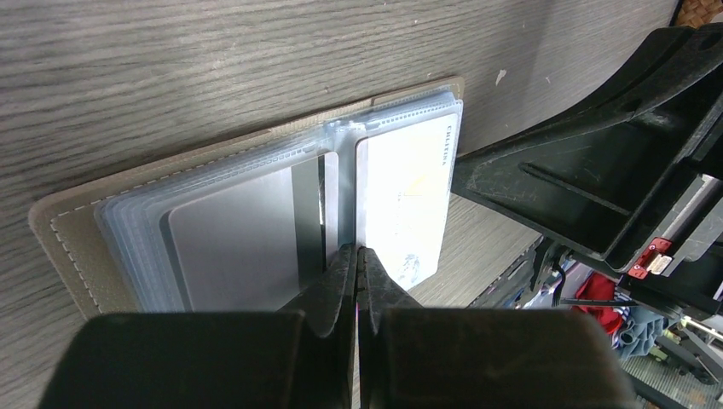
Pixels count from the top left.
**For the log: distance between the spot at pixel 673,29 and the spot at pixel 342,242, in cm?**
17.0 centimeters

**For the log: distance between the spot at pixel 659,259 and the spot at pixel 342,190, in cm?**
13.4 centimeters

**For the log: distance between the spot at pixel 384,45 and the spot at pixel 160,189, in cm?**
8.7 centimeters

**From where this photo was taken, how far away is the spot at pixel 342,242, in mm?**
144 millimeters

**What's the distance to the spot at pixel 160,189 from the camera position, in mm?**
93 millimeters

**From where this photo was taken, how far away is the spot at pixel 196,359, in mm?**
31 millimeters

